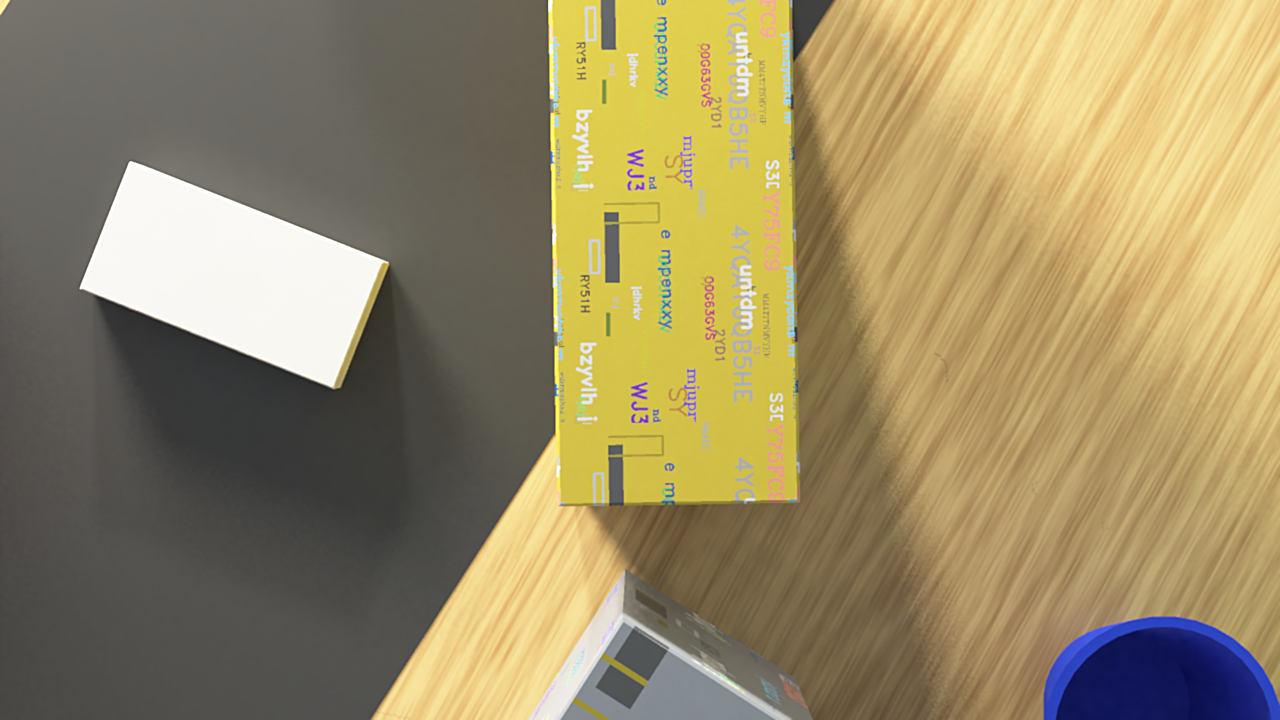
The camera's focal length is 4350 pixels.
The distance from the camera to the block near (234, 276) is 1.3 m.
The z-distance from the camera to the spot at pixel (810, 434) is 1.3 m.
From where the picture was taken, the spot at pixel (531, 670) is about 1.3 m away.
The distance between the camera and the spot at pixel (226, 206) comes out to 1.3 m.
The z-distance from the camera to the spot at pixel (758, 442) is 1.1 m.
